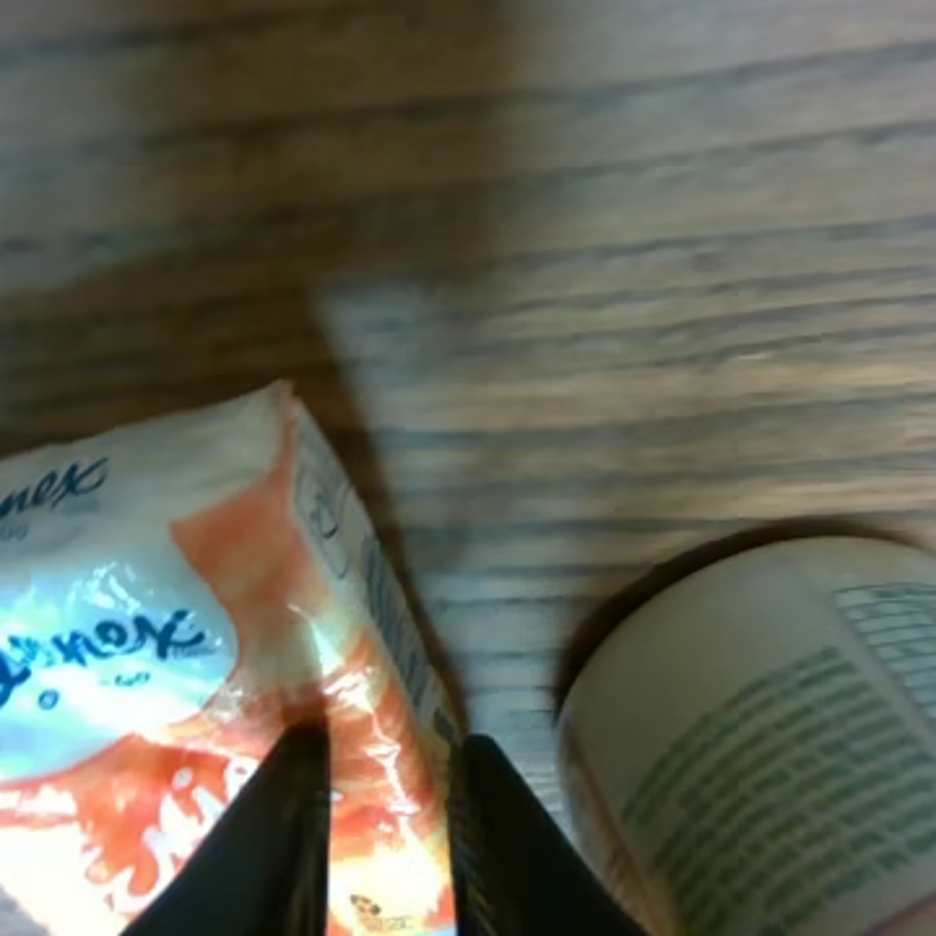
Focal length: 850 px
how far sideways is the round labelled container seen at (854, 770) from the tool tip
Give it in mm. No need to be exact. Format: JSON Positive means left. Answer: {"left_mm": -44}
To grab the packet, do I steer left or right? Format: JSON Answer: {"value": "left"}
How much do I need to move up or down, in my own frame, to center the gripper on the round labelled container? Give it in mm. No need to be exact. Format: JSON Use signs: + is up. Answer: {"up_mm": 11}
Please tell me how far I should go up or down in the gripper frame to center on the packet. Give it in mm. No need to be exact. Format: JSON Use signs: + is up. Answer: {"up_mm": 25}
